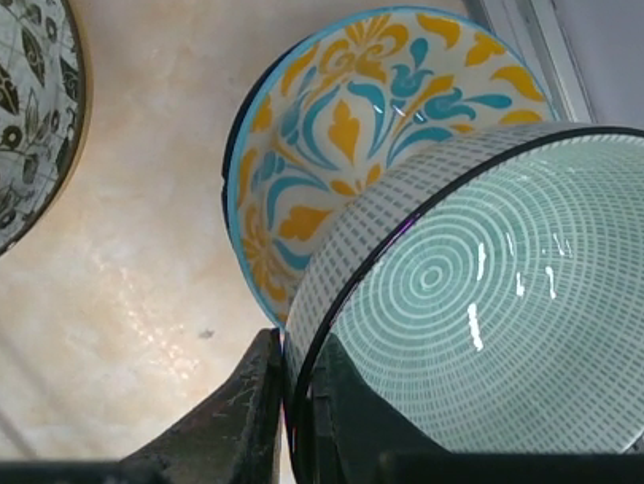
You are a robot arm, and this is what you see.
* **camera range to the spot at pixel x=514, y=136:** 11.4 centimetres
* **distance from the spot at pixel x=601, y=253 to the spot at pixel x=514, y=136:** 6.6 centimetres
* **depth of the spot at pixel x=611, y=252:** 16.2 centimetres
